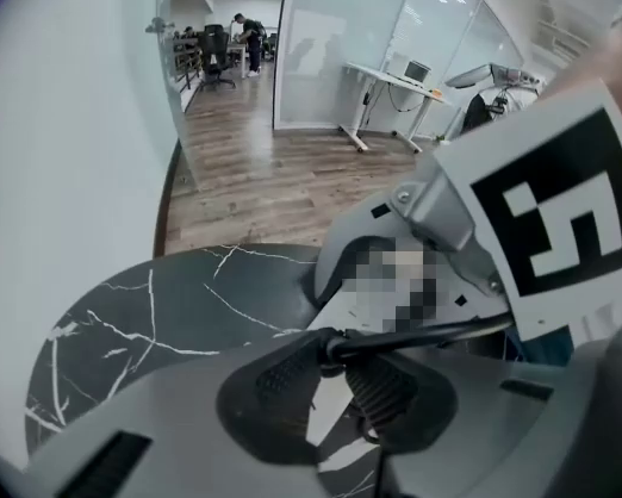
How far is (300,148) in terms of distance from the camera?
156.9cm

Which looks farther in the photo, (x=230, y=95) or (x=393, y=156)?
(x=230, y=95)

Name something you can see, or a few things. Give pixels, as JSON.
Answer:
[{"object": "cube", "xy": [566, 219]}]

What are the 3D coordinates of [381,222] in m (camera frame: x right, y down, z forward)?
(0.040, -0.015, 0.097)

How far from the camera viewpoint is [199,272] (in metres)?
0.16

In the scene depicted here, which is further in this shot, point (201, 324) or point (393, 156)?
point (393, 156)

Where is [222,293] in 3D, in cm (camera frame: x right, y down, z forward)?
(-8.1, 4.1, 15.5)

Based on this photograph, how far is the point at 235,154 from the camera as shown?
4.595 feet

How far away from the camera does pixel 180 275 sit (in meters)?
0.16

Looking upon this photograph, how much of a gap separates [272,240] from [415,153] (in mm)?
2248

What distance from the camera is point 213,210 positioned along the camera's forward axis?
1.10 metres

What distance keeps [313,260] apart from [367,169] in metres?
1.67

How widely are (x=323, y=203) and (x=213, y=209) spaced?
0.75 m

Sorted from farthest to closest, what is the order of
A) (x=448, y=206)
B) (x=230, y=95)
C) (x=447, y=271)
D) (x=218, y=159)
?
(x=230, y=95), (x=218, y=159), (x=447, y=271), (x=448, y=206)

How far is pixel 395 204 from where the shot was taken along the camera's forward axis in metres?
0.08

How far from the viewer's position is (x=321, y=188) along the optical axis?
1.33 metres

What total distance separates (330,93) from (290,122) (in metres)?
0.52

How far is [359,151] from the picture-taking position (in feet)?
5.61
